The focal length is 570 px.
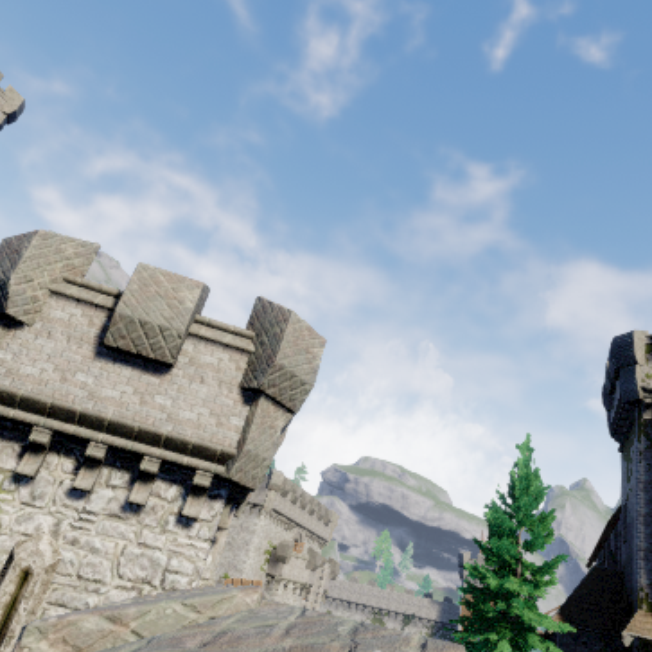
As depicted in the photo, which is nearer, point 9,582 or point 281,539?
point 9,582

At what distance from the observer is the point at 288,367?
12050 mm

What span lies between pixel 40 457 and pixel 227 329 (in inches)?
162

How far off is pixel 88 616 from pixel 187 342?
8417 millimetres

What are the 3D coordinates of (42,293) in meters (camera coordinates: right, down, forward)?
(-5.48, -0.63, 11.87)

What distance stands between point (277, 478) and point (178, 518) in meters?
50.9

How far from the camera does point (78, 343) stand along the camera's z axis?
11.7 m

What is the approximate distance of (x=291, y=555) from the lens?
61.5 m

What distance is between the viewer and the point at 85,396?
1138cm

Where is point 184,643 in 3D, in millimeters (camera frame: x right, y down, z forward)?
(-561, 1295, 2436)

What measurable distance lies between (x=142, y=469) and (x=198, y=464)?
3.27 ft

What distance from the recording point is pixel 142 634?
157 inches

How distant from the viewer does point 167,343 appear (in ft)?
38.2

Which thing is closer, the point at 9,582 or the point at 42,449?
the point at 9,582

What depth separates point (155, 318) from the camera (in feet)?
38.3

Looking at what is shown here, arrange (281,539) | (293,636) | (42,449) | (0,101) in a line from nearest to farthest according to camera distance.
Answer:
1. (293,636)
2. (42,449)
3. (0,101)
4. (281,539)

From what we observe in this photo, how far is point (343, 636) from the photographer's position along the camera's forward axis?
223 cm

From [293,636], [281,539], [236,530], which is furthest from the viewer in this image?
[281,539]

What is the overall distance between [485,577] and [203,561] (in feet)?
58.4

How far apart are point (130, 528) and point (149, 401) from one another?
2338mm

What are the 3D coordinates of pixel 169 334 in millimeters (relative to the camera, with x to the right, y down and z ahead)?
(-2996, 178, 11661)

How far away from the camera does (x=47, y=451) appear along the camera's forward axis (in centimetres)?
1129

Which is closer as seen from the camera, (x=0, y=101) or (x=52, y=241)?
(x=52, y=241)
